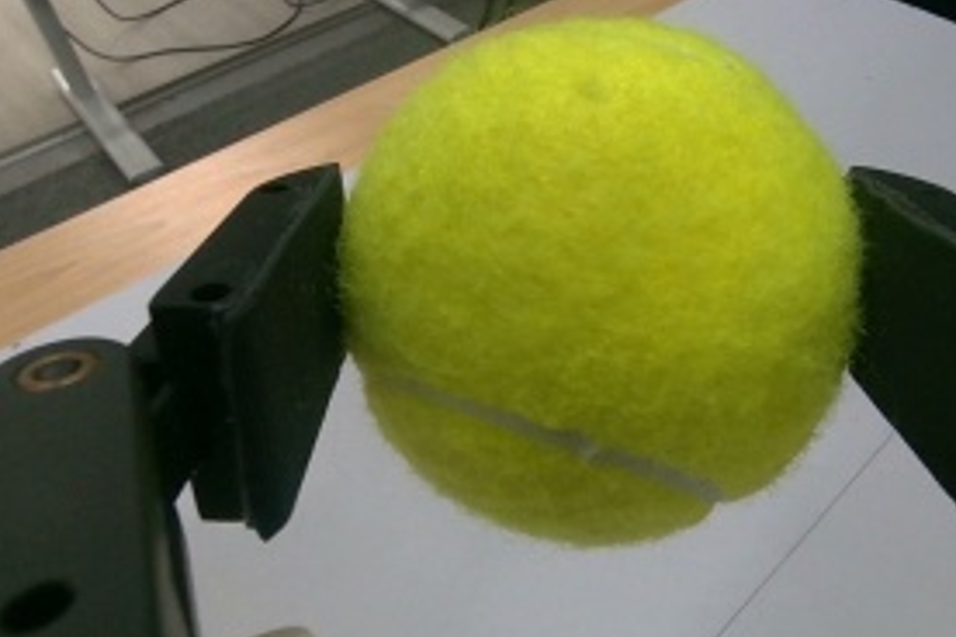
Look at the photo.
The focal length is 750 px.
Side to side, the width of the yellow tennis ball is about 0.07 meters.
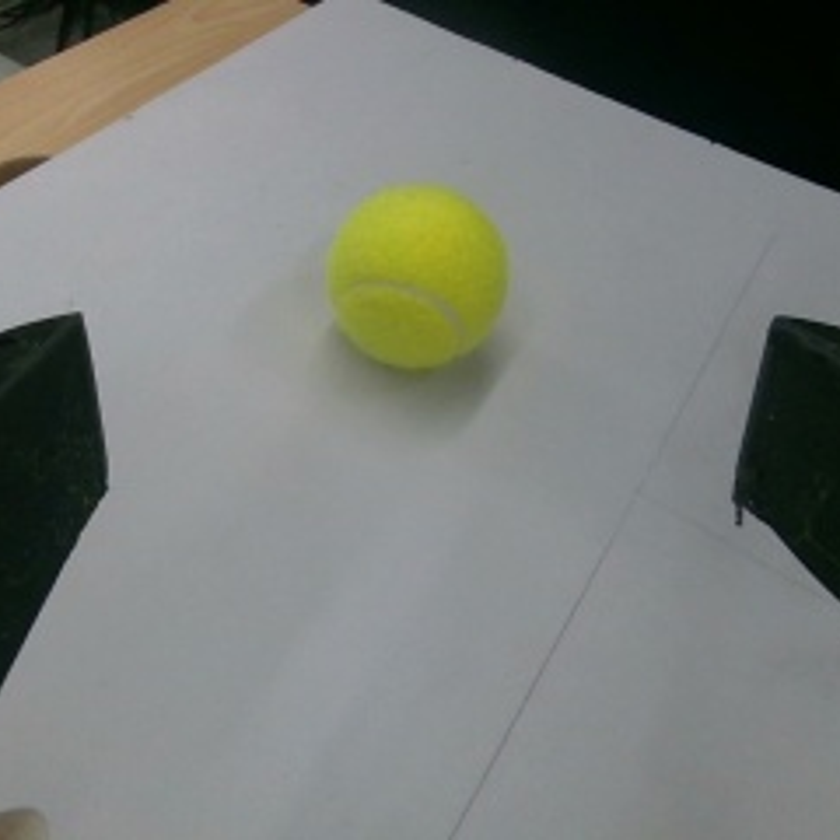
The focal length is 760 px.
Side to side, the width of the ball is about 0.06 meters.
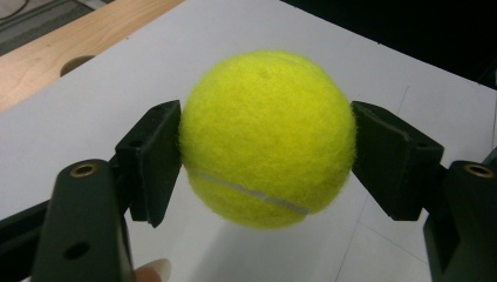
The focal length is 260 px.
Side to side, the width of the tennis ball is about 0.07 meters.
